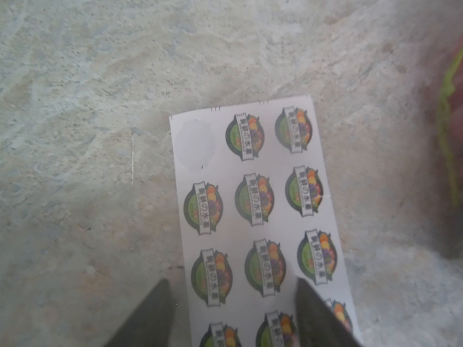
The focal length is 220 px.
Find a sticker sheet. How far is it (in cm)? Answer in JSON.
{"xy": [258, 228], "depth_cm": 10.0}
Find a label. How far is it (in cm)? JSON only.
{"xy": [312, 234], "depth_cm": 10.0}
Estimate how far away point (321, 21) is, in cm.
12.1
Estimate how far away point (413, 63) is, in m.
0.117
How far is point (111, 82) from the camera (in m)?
0.112
